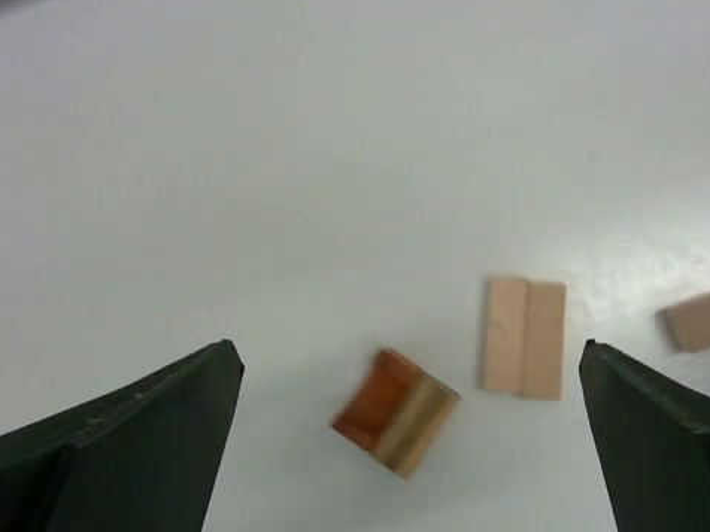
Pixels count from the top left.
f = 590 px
**Question:** What is the distance that the fingertips are from the arch block at (396,410)? Reply in plain English.
**Answer:** The gap between the jaw tips and the arch block at (396,410) is about 234mm.

**Question:** Should the hand be moved left or right to match up with the pale tan bar block at (533,337)? Reply in plain English.
**Answer:** With respect to the fingers, the pale tan bar block at (533,337) is located on the right.

**Question:** Can you see if the small tan cube is left of the fingertips?
**Answer:** no

